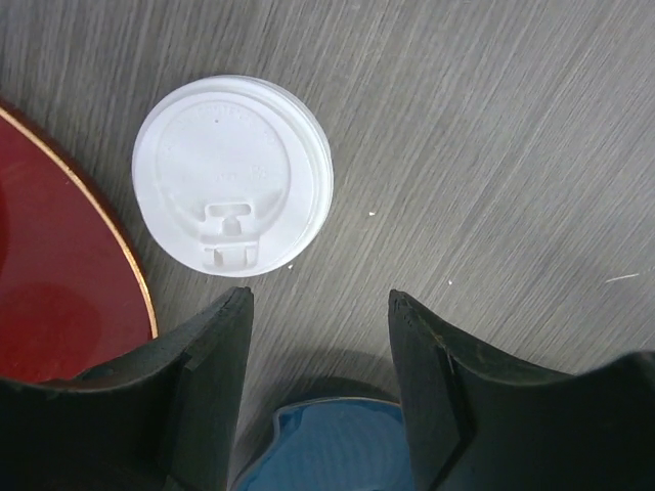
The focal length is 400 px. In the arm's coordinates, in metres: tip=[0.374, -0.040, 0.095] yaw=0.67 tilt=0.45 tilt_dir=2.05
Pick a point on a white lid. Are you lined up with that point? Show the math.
White lid: at (232, 164)
Where the gripper would land: (311, 249)
Gap right in the picture ≈ -0.031 m
Gap up in the picture ≈ 0.041 m
Picture right, in the arm's axes = (cos(yaw), sin(yaw)) = (cos(0.67), sin(0.67)) = (0.784, 0.621)
Picture up, in the arm's axes = (-sin(yaw), cos(yaw)) = (-0.621, 0.784)
Move = gap right · picture right + gap up · picture up = -0.031 · (0.784, 0.621) + 0.041 · (-0.621, 0.784) = (-0.050, 0.013) m
Goal = tip + move = (0.374, -0.040) + (-0.050, 0.013) = (0.324, -0.027) m
Length of the move = √((-0.050)² + 0.013²) = 0.052 m
Lined up (within 0.02 m)? 0.052 ≥ 0.02, so no
